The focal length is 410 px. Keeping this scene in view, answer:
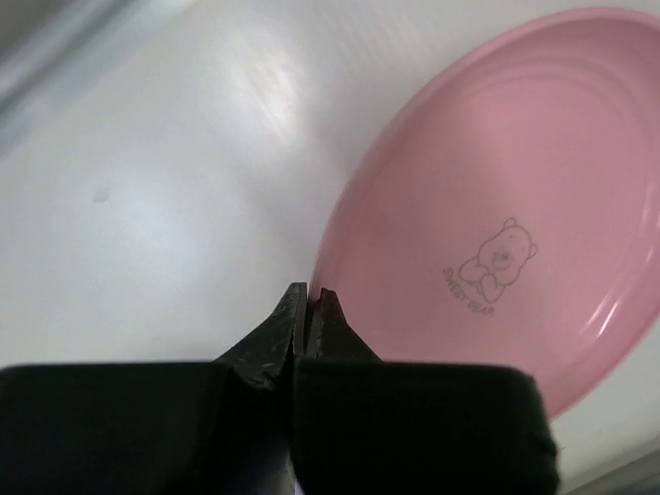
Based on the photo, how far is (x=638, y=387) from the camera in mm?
264

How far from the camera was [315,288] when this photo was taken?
139 millimetres

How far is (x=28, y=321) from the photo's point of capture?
248mm

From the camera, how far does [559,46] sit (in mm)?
139

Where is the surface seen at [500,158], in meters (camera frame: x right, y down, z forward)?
(0.065, -0.036, 0.154)

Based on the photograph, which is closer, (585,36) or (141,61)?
(585,36)

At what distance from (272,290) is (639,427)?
26.6 centimetres

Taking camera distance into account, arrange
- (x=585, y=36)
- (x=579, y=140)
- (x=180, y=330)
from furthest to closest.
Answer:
(x=180, y=330), (x=579, y=140), (x=585, y=36)

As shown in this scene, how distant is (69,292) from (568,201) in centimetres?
27.0

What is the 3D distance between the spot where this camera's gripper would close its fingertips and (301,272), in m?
0.089

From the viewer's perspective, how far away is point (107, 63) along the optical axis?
0.664ft

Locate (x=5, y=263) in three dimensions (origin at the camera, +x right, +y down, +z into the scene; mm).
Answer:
(-191, 7, 236)

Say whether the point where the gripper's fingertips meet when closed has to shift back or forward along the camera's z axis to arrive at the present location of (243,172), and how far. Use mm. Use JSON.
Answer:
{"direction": "forward", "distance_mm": 70}

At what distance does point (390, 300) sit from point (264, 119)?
0.384ft

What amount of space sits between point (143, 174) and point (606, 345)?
0.254 meters

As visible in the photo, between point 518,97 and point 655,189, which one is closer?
point 518,97

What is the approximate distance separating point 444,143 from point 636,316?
13.5 cm

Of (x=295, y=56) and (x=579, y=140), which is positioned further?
(x=295, y=56)

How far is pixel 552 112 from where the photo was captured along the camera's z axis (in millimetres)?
152

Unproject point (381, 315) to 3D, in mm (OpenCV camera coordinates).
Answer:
(20, 25, 161)

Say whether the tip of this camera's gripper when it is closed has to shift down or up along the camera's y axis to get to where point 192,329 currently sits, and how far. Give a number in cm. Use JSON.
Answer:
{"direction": "down", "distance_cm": 3.1}

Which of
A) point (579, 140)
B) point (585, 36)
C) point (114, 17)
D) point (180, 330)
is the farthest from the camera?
point (180, 330)

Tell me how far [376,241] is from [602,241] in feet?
0.356

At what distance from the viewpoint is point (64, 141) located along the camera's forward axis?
214 millimetres

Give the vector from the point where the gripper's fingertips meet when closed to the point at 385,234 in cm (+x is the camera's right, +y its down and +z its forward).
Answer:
(2.7, -2.3, 0.2)

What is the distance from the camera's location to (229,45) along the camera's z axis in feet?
0.657

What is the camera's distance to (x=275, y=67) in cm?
20.3
